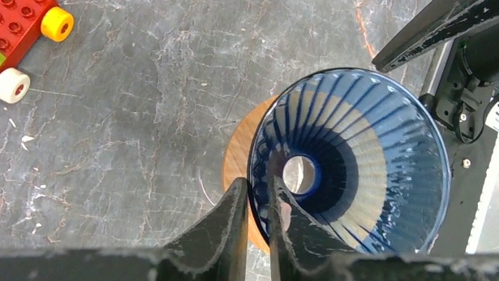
**Question:** How much further along its pointing direction must the tool tip go to reach the level of the blue ribbed cone-shaped dripper near [346, 123]? [centimeters]
**Answer:** 4.8

**Question:** Lateral shift needed to align the end effector with the blue ribbed cone-shaped dripper near [346, 123]? [centimeters]
**Answer:** right 4.8

